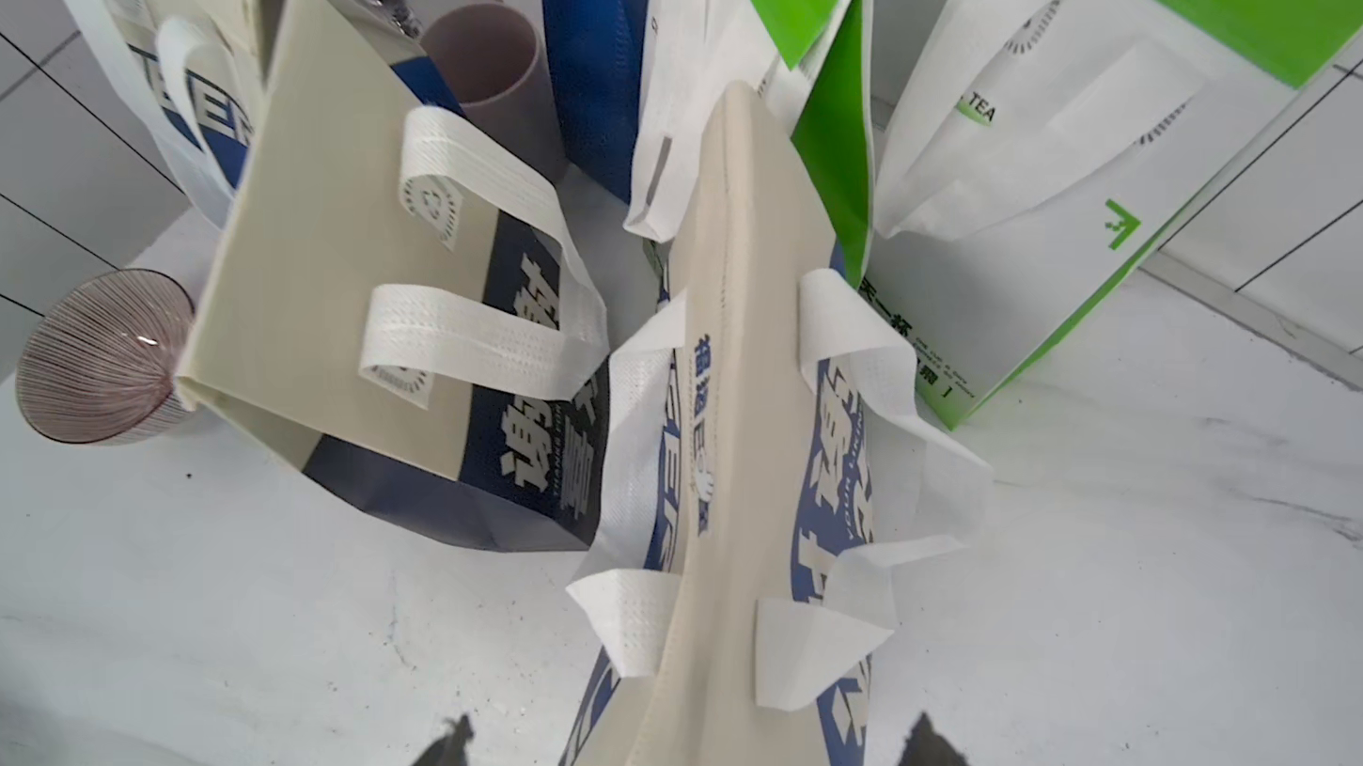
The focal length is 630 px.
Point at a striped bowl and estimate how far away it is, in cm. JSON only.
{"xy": [104, 356], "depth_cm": 43.3}
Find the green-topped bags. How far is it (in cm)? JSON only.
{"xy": [1082, 93], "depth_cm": 23.0}
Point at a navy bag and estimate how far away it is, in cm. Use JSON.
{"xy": [358, 239], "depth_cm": 19.6}
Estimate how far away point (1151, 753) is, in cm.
35.0
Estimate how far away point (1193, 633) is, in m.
0.369
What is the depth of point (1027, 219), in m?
0.275
